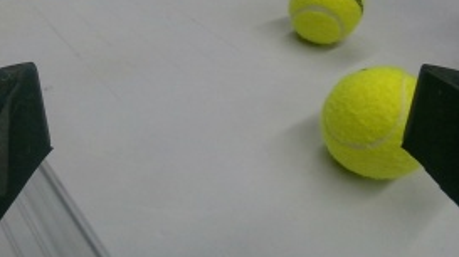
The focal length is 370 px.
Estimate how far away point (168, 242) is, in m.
0.18
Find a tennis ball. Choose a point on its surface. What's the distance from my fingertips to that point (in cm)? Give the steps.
Where the fingertips would meet: at (226, 83), depth ≈ 10.8 cm
Tennis ball: at (367, 103), depth ≈ 19.2 cm
Ahead = object depth - fingertip depth = 19.2 - 10.8 = 8.4 cm
Right of the fingertips ≈ 7.8 cm
Down from the fingertips ≈ 0.7 cm
Distance = sqrt(ahead^2 + right^2 + down^2) = sqrt(8.4^2 + 7.8^2 + 0.7^2) = 11.5 cm
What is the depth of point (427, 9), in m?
0.44
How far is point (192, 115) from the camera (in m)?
0.26
